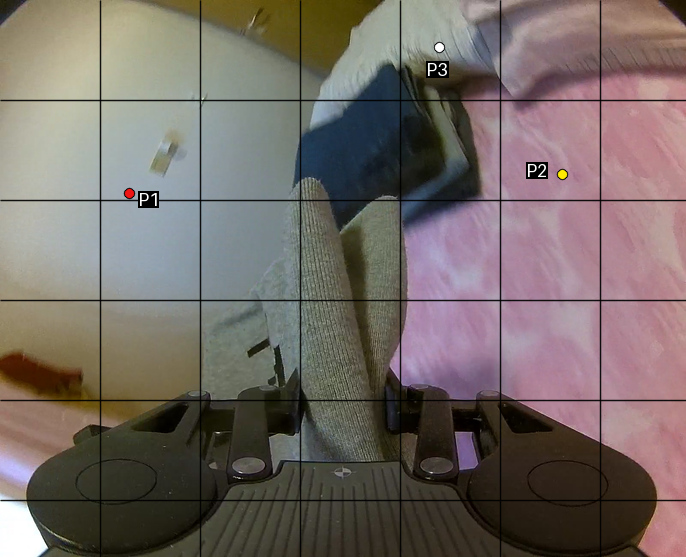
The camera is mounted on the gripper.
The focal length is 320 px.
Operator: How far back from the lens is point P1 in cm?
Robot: 119.2 centimetres
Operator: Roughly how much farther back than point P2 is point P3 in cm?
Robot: 7.2 centimetres
